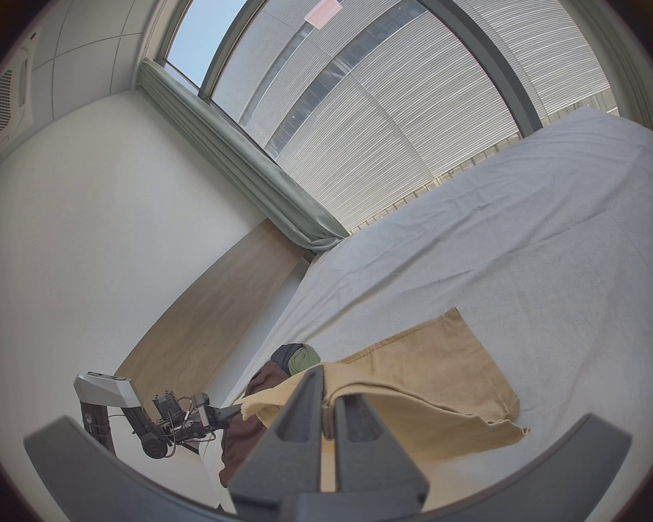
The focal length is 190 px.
Compare point [472, 295] with point [221, 215]: which one is closer to the camera? Format: JSON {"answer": "point [472, 295]"}
Point [440, 241] closer than 0.22 m to the lens? Format: JSON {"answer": false}
Tell me the distance from the viewpoint to point [245, 325]. In m, please. A rough figure will do. Format: JSON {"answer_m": 0.97}
Find the depth of point [171, 295]. In m, please. A rough figure will do. Format: JSON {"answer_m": 0.81}
How far back from the lens is point [341, 192] in m? A rough figure will do. Format: JSON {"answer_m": 1.24}
How far apart, point to point, are point [221, 215] and point [171, 295] in m? A rough figure will do. Format: JSON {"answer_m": 0.62}
How far is point [156, 205] from me, looking through this camera in m? A rough figure will do. Format: JSON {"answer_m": 0.92}
